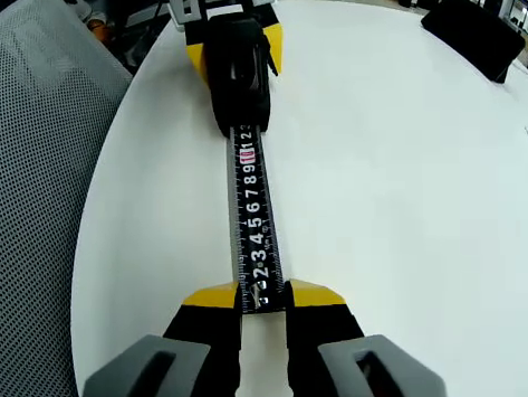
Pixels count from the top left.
To fit around the black tape measure near 253,226, the fingers should spread 2.4 centimeters.
